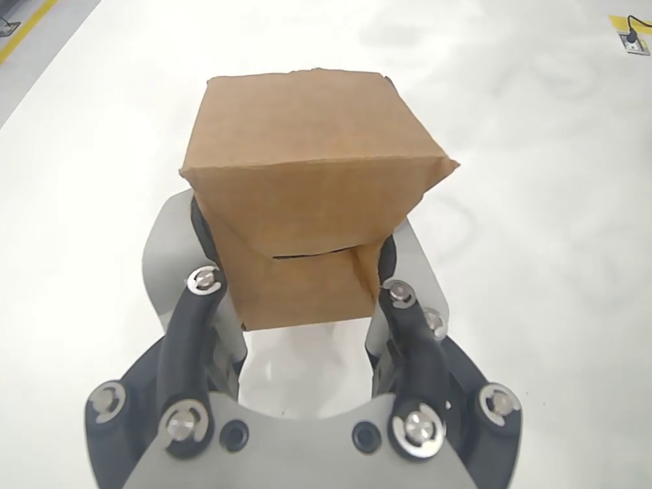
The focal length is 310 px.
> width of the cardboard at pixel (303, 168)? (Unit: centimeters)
7 centimeters
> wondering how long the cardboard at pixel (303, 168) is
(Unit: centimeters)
11 centimeters
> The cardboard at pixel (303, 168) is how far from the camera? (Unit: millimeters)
85 millimeters
